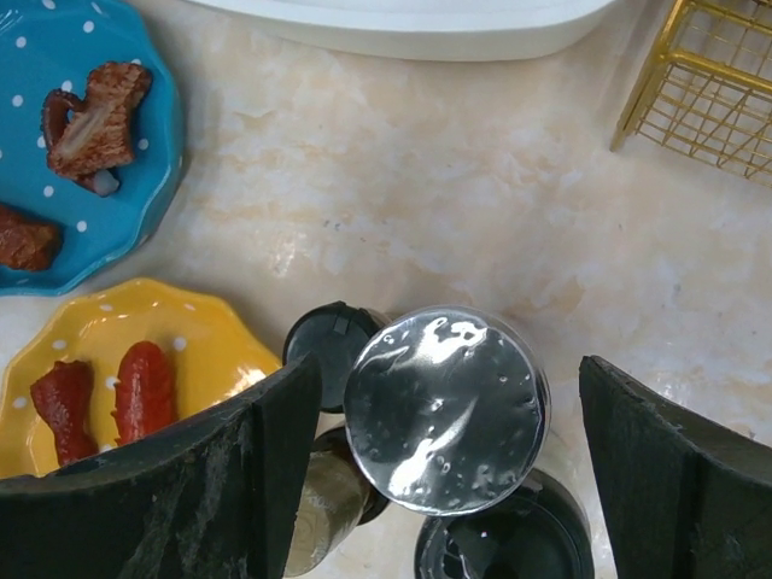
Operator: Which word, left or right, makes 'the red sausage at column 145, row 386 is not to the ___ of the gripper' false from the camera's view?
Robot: Left
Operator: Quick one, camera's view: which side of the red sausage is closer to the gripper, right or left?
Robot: Right
